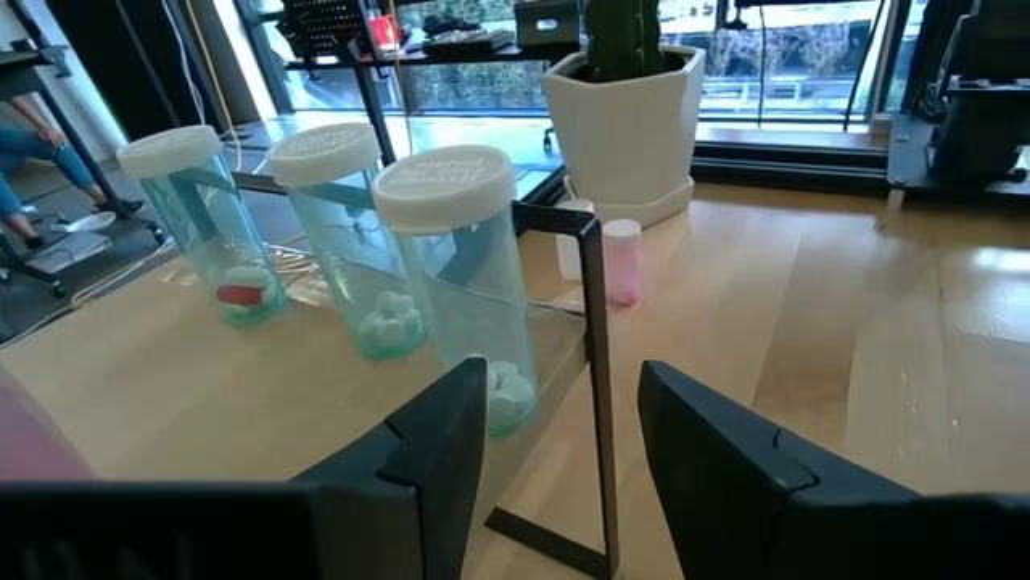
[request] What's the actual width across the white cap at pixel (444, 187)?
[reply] roughly 1.0 inches
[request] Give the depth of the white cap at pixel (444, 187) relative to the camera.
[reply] Approximately 3.8 inches.
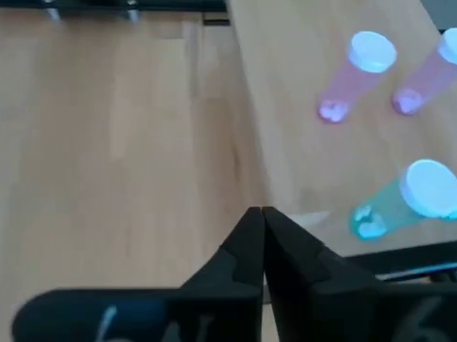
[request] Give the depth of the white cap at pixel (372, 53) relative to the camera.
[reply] Approximately 6.9 inches.
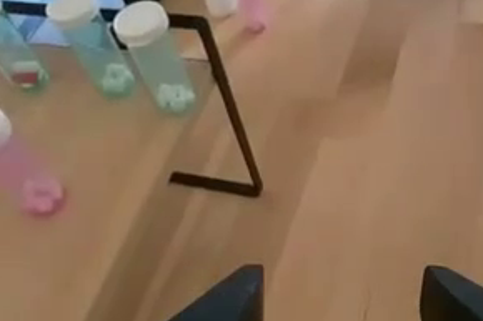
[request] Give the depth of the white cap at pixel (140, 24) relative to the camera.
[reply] Approximately 10.7 inches.
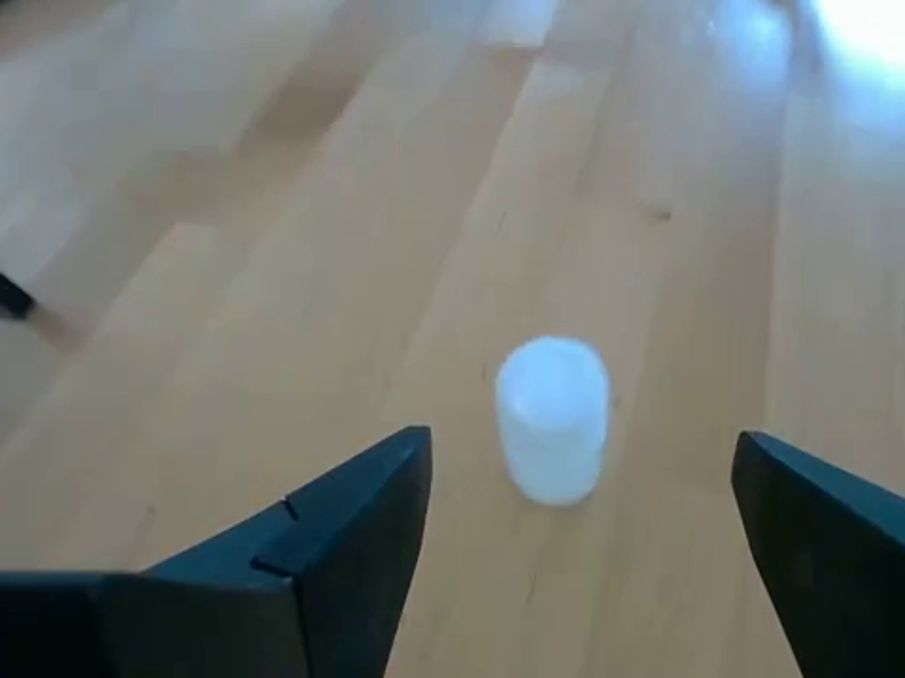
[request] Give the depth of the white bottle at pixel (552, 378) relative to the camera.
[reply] Approximately 6.8 inches.
